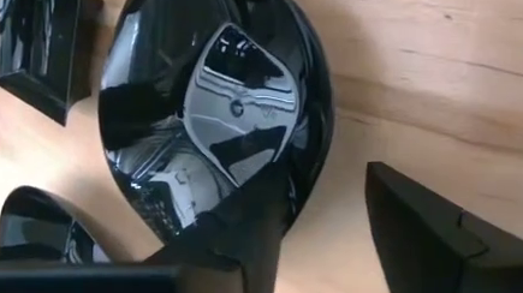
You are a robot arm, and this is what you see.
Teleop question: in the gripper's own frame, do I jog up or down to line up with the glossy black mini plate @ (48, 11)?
The gripper should go up.
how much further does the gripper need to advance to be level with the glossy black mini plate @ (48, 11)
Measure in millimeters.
69 millimeters more.
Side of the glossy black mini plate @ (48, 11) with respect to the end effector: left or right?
Left, I think.
